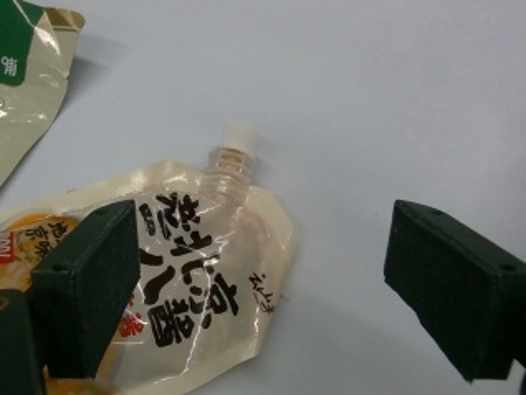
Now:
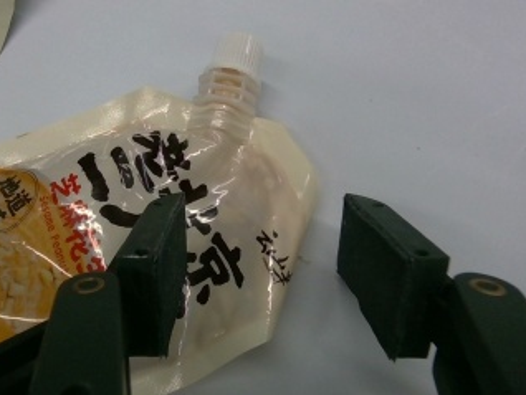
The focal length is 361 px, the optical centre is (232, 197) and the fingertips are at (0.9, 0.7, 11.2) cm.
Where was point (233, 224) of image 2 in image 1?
[231, 267]
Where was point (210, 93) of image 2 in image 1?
[218, 166]
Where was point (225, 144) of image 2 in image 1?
[227, 205]
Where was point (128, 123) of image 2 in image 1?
[152, 185]
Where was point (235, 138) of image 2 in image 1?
[235, 200]
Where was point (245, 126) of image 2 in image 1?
[243, 192]
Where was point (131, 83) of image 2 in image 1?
[156, 154]
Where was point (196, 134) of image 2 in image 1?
[205, 196]
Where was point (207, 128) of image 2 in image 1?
[214, 192]
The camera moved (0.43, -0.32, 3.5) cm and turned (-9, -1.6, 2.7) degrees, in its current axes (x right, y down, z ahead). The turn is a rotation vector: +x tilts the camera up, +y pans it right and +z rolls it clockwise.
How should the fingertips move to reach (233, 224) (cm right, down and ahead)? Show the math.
Match in image 1: (231, 267)
Lens distortion: small
Corrected for the turn = (231, 267) rotated by (9, 1.6, -2.7) degrees = (243, 209)
Parallax in y = 209 − 224 = -15 px
Pixels from centre = 209 − 197 = 12 px
Depth = (focal length × move down − pixels from centre × move ahead) / parallax = (361 × (-0.32) − 12 × 3.5) / (-15) = (-115.52 − 42) / (-15) = -157.52 / (-15) = 10.5 cm
Right of the camera = (x − centre x) × depth / focal length = (233 − 232) × 10.5 / 361 = 0.0 cm
Down from the camera = (y − centre y) × depth / focal length = (224 − 197) × 10.5 / 361 = 0.8 cm
Offset = (right, down, depth) − fingertips = (0.0, 0.8, 10.5) − (0.9, 0.7, 11.2) = (-0.9, 0.1, -0.7) cm
Would closing now pinch that exact spot? yes
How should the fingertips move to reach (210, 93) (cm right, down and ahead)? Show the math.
Match in image 1: (218, 166)
Lens distortion: small
Corrected for the turn = (218, 166) rotated by (9, 1.6, -2.7) degrees = (225, 108)
Parallax in x = 225 − 210 = 15 px
Pixels from centre = 225 − 232 = -7 px
Depth = (focal length × move right − pixels from centre × move ahead) / parallax = (361 × 0.43 − (-7) × 3.5) / 15 = (155.23 − (-24.5)) / 15 = 179.73 / 15 = 12.0 cm
Right of the camera = (x − centre x) × depth / focal length = (210 − 232) × 12.0 / 361 = -0.7 cm
Down from the camera = (y − centre y) × depth / focal length = (93 − 197) × 12.0 / 361 = -3.5 cm
Offset = (right, down, depth) − fingertips = (-0.7, -3.5, 12.0) − (0.9, 0.7, 11.2) = (-1.6, -4.2, 0.8) cm
Would closing now pinch that exact spot? no
